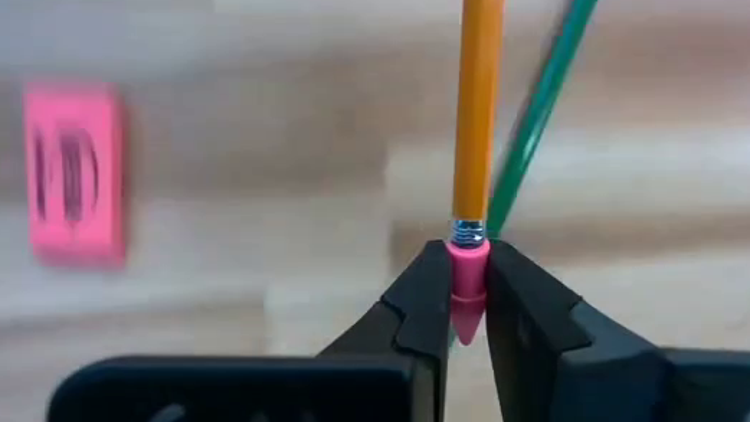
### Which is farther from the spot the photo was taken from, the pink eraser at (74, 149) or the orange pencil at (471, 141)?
pink eraser

